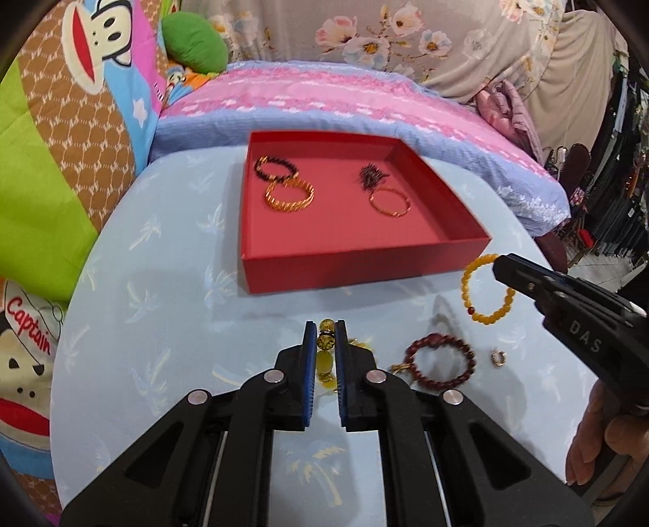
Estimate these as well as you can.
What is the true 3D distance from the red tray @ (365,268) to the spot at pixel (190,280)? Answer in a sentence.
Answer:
The 3D distance between the red tray @ (365,268) and the spot at pixel (190,280) comes to 15.8 cm.
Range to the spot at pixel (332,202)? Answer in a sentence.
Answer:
The camera is separated from the spot at pixel (332,202) by 30.0 cm.
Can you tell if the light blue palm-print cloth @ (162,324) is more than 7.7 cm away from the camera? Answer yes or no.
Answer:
Yes.
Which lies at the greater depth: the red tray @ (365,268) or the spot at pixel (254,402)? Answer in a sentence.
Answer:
Ranking the red tray @ (365,268) and the spot at pixel (254,402) by depth, the farther comes out as the red tray @ (365,268).
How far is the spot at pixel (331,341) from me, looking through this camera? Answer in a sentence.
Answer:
The z-distance from the camera to the spot at pixel (331,341) is 12.4 cm.
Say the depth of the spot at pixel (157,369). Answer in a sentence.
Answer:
In camera coordinates, the spot at pixel (157,369) has a depth of 15.0 cm.
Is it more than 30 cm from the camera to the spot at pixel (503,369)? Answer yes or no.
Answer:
No.
